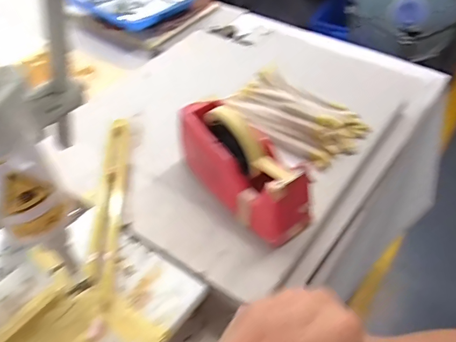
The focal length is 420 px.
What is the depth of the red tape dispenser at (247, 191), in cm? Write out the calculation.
Edge pixels: (179, 113), (308, 224)
Actual size ≈ 21.2 cm
Apparent size = √((308 - 179)² + (224 - 113)²) = 170 px
Depth = focal length · actual size / apparent size = 420 · 21.2 / 170 = 52.4 cm
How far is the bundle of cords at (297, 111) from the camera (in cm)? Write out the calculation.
Edge pixels: (245, 87), (356, 152)
Actual size ≈ 20.2 cm
Apparent size = √((356 - 245)² + (152 - 87)²) = 129 px
Depth = focal length · actual size / apparent size = 420 · 20.2 / 129 = 65.8 cm
